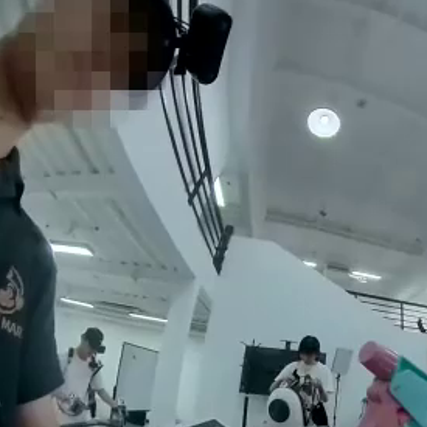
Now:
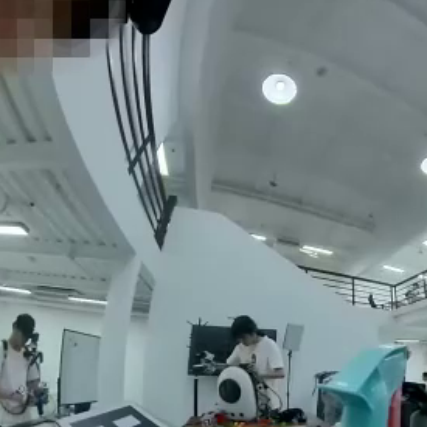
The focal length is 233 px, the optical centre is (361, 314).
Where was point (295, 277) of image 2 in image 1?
[344, 301]
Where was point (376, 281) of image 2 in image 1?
[425, 306]
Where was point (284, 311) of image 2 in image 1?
[334, 335]
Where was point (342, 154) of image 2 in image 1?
[387, 182]
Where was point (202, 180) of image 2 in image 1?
[257, 211]
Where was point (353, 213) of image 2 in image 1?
[400, 238]
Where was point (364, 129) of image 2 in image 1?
[407, 156]
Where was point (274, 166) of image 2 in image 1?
[323, 197]
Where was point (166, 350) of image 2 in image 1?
[220, 367]
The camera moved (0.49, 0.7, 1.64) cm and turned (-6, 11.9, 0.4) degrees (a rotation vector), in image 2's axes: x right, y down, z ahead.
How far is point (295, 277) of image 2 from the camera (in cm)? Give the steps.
Match in image 1: (344, 301)
Lens distortion: small
With the camera's turn undone = (344, 301) rotated by (6, -11.9, -0.4) degrees = (293, 276)
Disparity in x = 293 - 295 = -2 px, too small to triangulate
Estimated depth: about 346.4 cm
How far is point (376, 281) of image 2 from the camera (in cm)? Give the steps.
Match in image 1: (425, 306)
Lens distortion: small
With the camera's turn undone = (425, 306) rotated by (6, -11.9, -0.4) degrees = (375, 282)
Disparity in x = 375 - 376 = -1 px, too small to triangulate
Estimated depth: about 638.2 cm
